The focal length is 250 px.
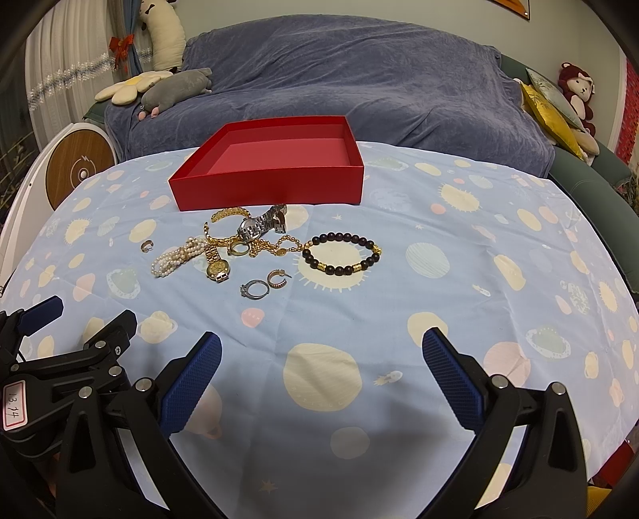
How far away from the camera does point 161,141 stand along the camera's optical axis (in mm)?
867

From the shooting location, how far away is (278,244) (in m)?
0.243

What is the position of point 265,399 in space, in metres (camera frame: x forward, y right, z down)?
(0.141, -0.036, 0.093)

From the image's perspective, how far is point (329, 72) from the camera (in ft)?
3.161

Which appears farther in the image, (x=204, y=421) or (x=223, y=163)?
(x=223, y=163)

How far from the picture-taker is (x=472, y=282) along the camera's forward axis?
0.669 feet

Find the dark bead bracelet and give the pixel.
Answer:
[342,256]

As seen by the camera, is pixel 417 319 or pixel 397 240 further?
pixel 397 240

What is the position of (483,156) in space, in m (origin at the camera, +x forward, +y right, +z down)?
(0.762, 0.655, -0.410)

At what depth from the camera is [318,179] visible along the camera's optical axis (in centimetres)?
26.4

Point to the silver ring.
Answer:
(254, 288)

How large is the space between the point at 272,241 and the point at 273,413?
0.164m

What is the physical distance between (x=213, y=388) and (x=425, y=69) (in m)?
1.480

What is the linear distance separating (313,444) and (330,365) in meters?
0.057

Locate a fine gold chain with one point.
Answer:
[280, 246]

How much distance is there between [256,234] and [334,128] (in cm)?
30.6

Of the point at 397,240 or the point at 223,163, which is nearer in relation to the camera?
the point at 397,240

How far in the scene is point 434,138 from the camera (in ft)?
2.527

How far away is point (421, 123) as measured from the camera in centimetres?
76.0

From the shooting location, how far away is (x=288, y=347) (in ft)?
0.551
